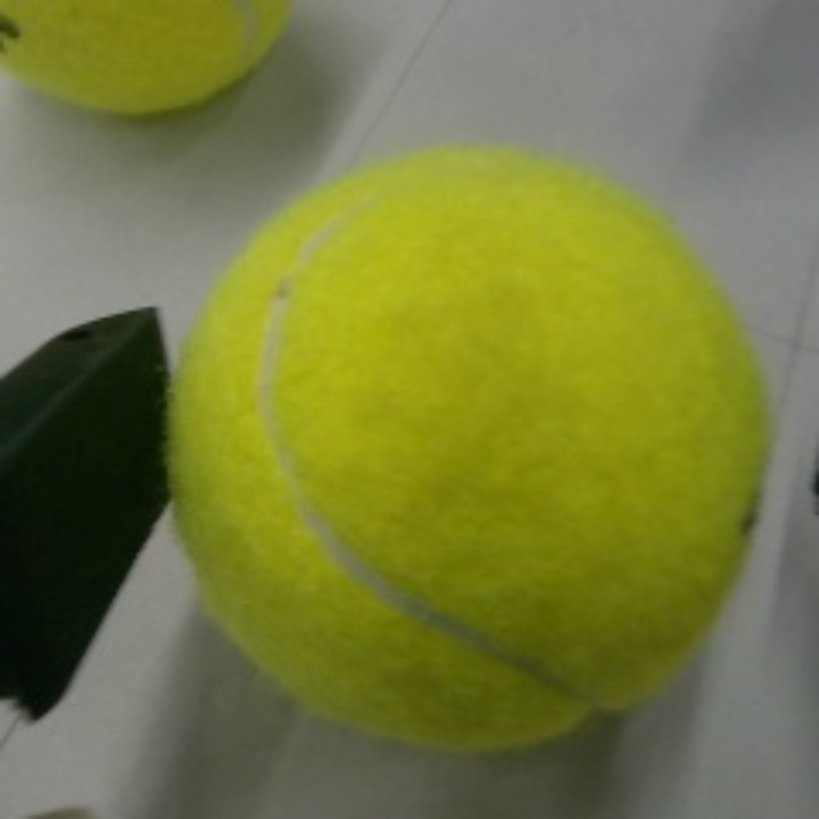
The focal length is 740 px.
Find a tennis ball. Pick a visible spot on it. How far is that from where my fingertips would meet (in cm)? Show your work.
Where the fingertips would meet: pixel (485, 377), depth ≈ 10.8 cm
Tennis ball: pixel (465, 424), depth ≈ 5.9 cm
Forward = object depth − fingertip depth = 5.9 − 10.8 = -4.9 cm
Right of the fingertips ≈ -0.4 cm
Down from the fingertips ≈ 0.6 cm
Total distance = √(forward² + right² + down²) = √((-4.9)² + (-0.4)² + 0.6²) = 5.0 cm
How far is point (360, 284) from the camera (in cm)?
6.3
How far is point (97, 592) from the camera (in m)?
0.074
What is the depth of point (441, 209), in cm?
6.7
